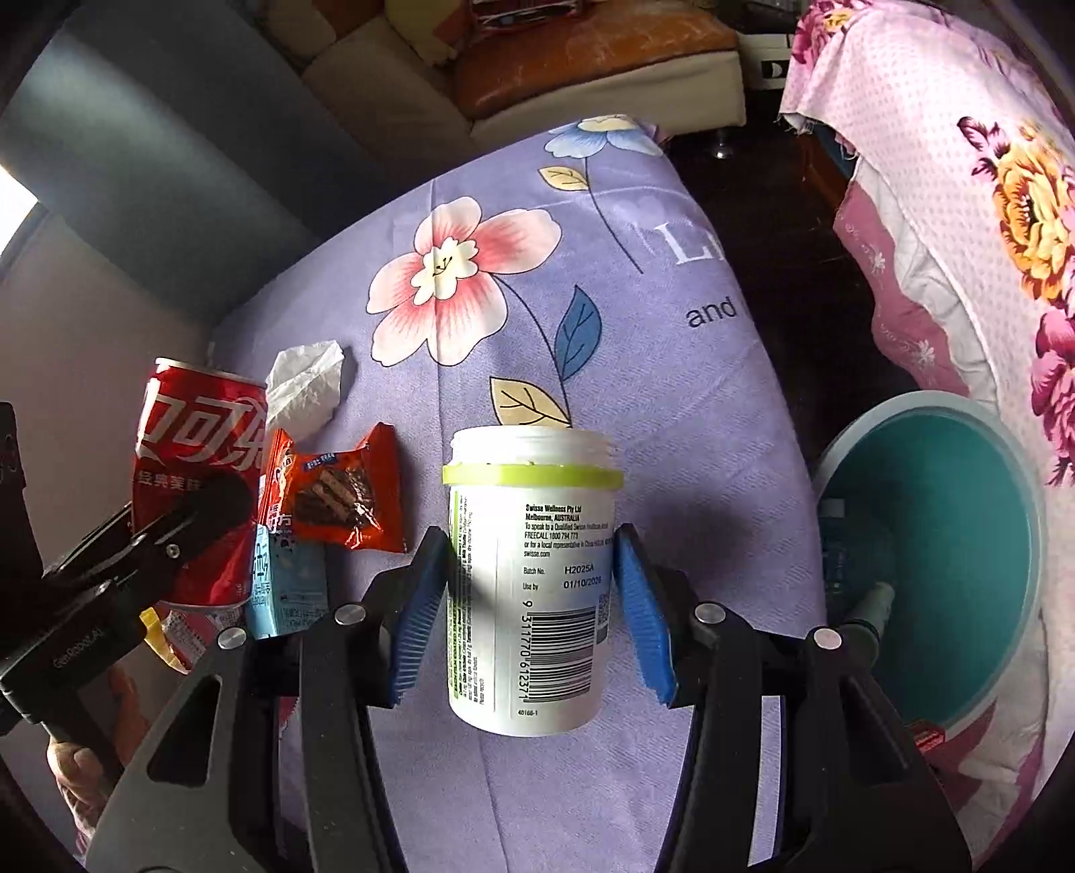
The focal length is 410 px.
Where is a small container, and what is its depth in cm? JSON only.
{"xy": [531, 492], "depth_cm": 10.3}
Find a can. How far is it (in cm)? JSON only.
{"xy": [203, 420], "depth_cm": 11.3}
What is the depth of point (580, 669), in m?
0.100
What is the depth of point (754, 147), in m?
0.821
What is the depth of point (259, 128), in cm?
41.3
